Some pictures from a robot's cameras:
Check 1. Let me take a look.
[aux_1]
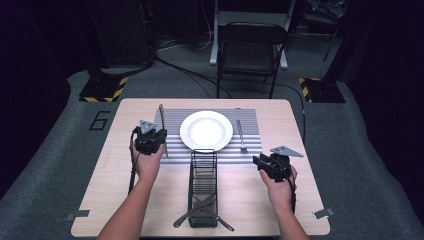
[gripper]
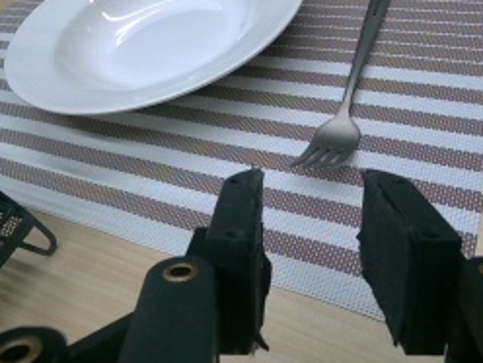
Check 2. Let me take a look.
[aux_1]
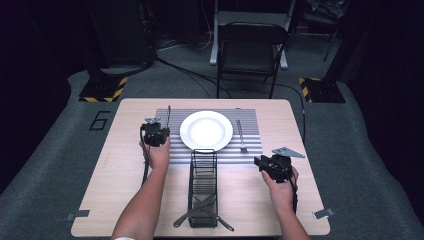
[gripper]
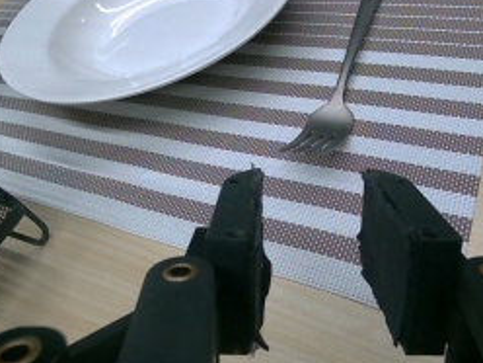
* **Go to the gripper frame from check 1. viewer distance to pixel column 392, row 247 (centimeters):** 8.0
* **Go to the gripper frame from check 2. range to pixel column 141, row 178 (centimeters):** 23.3
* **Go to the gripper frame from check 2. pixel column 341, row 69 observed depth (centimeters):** 23.6
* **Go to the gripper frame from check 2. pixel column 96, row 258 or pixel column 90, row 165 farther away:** pixel column 90, row 165
